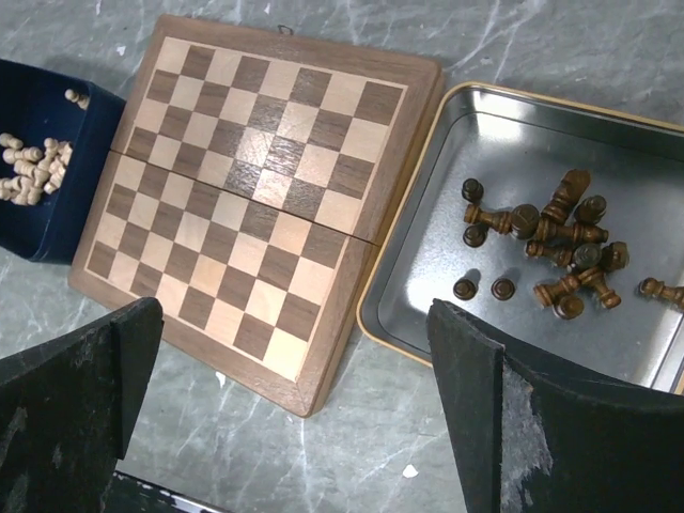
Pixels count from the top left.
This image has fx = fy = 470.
depth check: the navy box seen at (68,208) beyond the yellow-rimmed silver tin seen at (448,214)? (yes/no)
yes
depth from camera for the square wooden chessboard seen at (250,204)
Use centimetres.
About 38.6 cm.
Quick one: depth of the point at (90,191) (centimetres)?
Somewhere near 44.3 cm.
